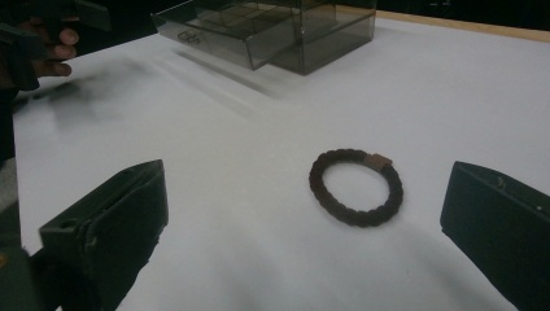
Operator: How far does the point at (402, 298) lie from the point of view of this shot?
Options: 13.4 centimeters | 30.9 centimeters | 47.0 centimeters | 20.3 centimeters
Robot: 13.4 centimeters
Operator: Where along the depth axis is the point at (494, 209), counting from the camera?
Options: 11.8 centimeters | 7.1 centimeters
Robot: 7.1 centimeters
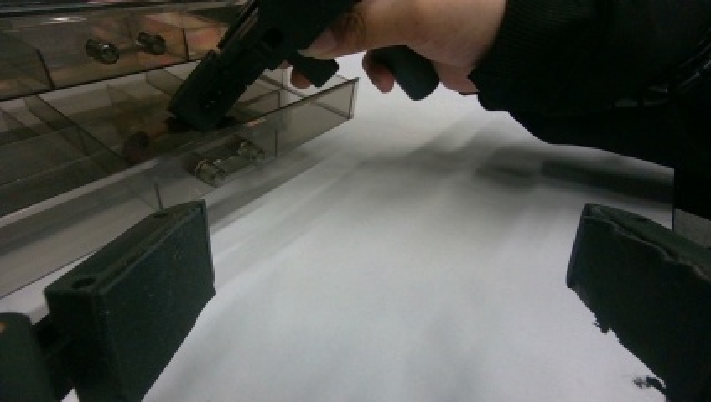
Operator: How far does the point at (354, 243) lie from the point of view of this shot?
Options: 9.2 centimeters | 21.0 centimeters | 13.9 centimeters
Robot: 21.0 centimeters
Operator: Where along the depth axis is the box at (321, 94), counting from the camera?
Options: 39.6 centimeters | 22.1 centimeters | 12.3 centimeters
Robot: 22.1 centimeters
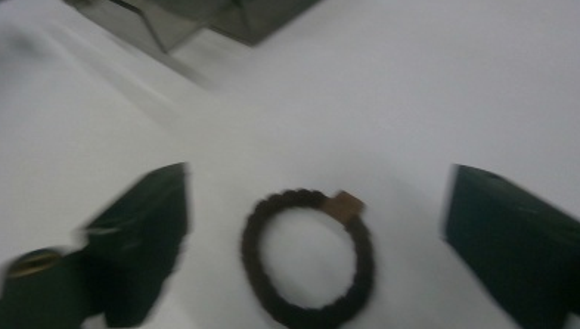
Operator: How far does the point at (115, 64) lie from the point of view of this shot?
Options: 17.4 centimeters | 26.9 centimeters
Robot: 26.9 centimeters
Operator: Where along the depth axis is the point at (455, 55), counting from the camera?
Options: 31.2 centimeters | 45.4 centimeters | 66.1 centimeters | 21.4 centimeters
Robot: 21.4 centimeters
